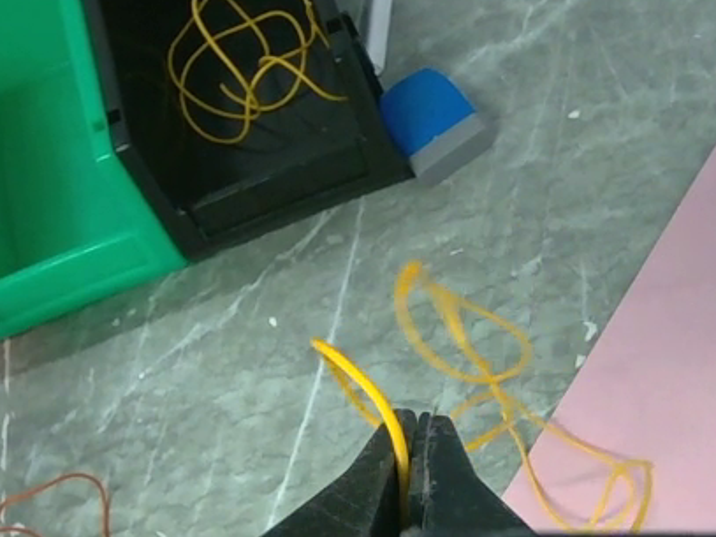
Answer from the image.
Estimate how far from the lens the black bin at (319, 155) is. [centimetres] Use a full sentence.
The black bin at (319, 155) lies at roughly 36.9 centimetres from the camera.
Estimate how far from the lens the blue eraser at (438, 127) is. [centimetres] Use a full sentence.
The blue eraser at (438, 127) lies at roughly 38.8 centimetres from the camera.
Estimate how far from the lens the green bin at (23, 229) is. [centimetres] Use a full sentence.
The green bin at (23, 229) lies at roughly 44.5 centimetres from the camera.
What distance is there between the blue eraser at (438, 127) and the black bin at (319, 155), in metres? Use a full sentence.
Measured in 3D, the distance from the blue eraser at (438, 127) to the black bin at (319, 155) is 0.064 metres.
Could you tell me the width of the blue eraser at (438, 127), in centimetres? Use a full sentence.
To fit around the blue eraser at (438, 127), the fingers should spread 4.2 centimetres.
